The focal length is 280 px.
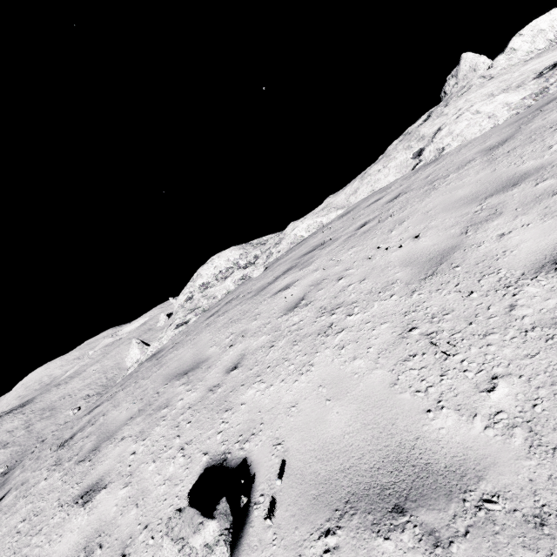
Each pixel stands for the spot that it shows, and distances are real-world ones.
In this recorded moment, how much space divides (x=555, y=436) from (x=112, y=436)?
549cm

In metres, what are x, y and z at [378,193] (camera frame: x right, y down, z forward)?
(3.11, -2.65, 8.70)

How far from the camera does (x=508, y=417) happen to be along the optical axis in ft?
5.47

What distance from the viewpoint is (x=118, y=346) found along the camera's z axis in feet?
229

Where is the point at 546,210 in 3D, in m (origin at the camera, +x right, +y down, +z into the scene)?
(2.87, -0.73, 2.98)

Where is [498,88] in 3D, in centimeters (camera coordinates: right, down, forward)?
(688, -595, 872)

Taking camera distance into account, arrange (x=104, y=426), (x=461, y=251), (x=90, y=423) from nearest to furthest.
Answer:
(x=461, y=251) → (x=104, y=426) → (x=90, y=423)

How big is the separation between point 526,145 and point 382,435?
5318 millimetres

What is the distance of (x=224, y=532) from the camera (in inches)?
72.4

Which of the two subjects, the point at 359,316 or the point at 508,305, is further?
the point at 359,316

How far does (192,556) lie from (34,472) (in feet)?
19.8

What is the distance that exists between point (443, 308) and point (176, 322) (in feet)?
33.3

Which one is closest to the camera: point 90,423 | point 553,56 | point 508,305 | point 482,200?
point 508,305

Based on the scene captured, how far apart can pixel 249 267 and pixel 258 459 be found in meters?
9.82

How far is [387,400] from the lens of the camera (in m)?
2.23

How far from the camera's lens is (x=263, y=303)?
5703 mm

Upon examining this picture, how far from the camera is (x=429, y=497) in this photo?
5.16 ft

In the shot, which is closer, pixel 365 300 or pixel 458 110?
pixel 365 300

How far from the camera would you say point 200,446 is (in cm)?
308

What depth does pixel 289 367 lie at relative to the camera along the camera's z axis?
3355 millimetres

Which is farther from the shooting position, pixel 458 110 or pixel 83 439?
pixel 458 110

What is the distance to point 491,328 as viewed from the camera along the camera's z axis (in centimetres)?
221

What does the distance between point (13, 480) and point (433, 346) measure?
8.72 metres
